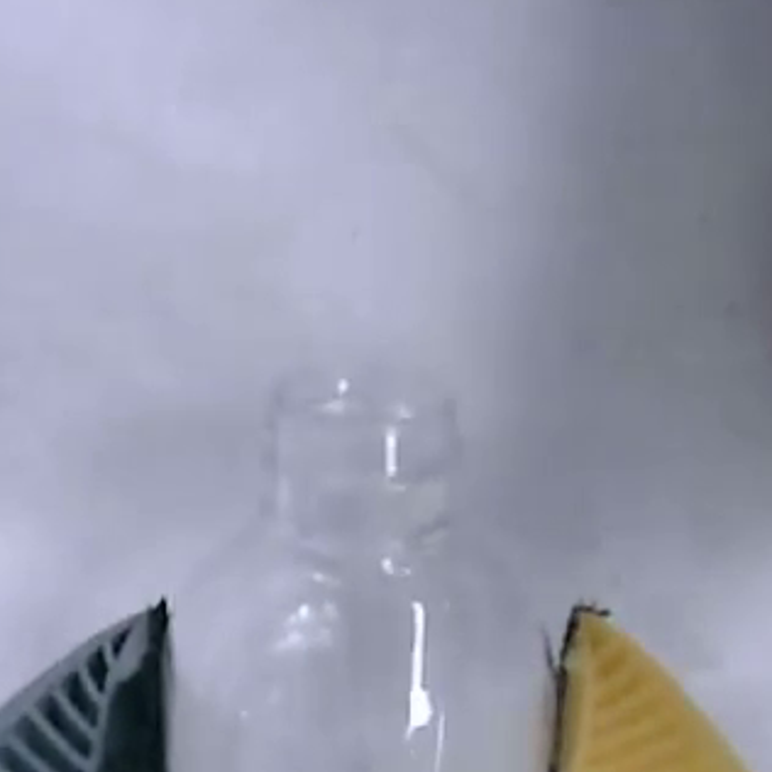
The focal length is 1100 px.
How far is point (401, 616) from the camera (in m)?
0.130
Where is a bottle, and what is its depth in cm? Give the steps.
Position in the image: (360, 702)
Endpoints: (172, 717), (546, 717)
Apparent size = 546 − 172 = 374 px
Physical size ≈ 4.4 cm
Distance from the camera = focal length × physical size ÷ apparent size = 1100 × 4.4 ÷ 374 = 12.9 cm
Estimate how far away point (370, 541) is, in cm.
13.1
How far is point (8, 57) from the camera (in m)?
0.127
